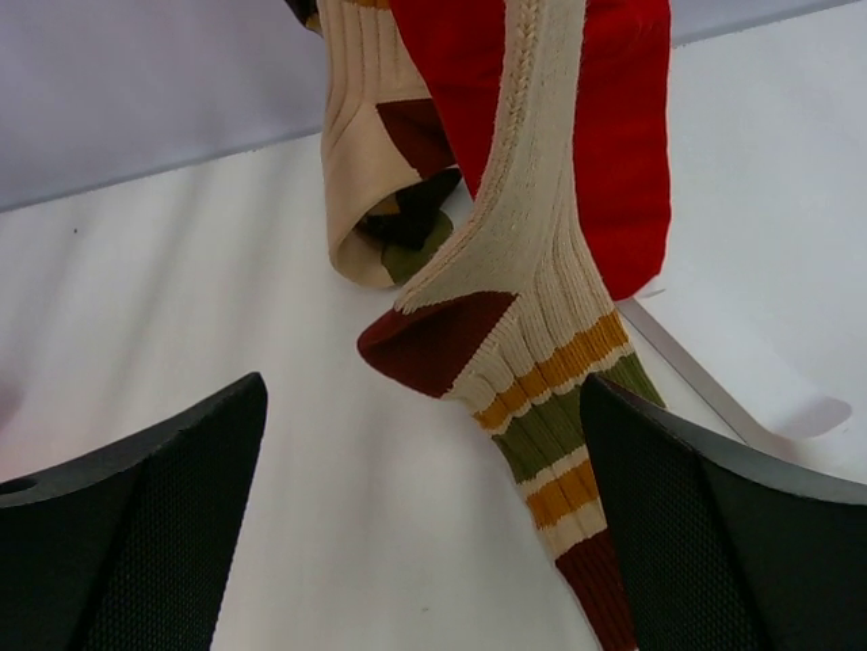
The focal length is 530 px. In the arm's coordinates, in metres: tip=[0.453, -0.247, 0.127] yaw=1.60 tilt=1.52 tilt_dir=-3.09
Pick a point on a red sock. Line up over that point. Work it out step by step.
Red sock: pixel (621, 136)
Going straight down, the gripper lands at: (480, 510)
Gap right in the image ~ 0.074 m
Gap up in the image ~ 0.099 m
Image right, in the arm's axes = (cos(yaw), sin(yaw)) = (cos(1.60), sin(1.60)) = (-0.029, 1.000)
Image up, in the arm's axes = (-sin(yaw), cos(yaw)) = (-1.000, -0.029)
Move = gap right * image right + gap up * image up = 0.074 * (-0.029, 1.000) + 0.099 * (-1.000, -0.029) = (-0.101, 0.071) m
New position = tip + move = (0.453, -0.247) + (-0.101, 0.071) = (0.352, -0.176) m
Length of the move = sqrt((-0.101)**2 + 0.071**2) = 0.123 m
Lined up already (within 0.02 m)? 0.123 >= 0.02, so no
